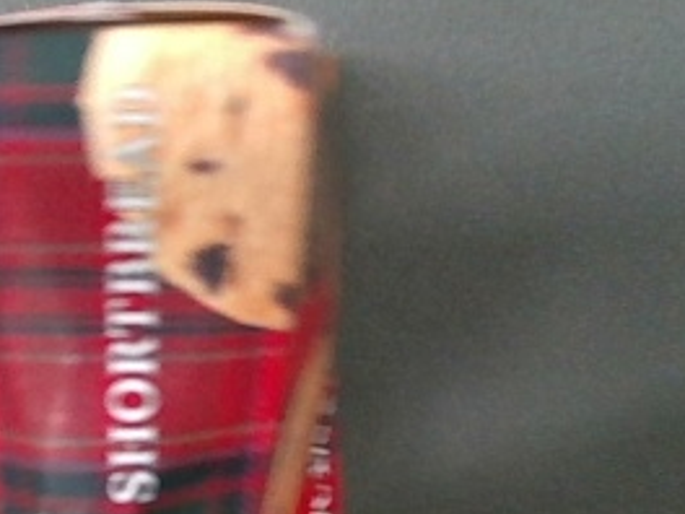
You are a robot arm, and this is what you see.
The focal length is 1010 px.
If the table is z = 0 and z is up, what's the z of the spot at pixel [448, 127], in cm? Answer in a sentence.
Measured up from the table, the spot at pixel [448, 127] is at 0.0 centimeters.
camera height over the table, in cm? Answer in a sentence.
The lens's height over the table is 18.3 centimeters.
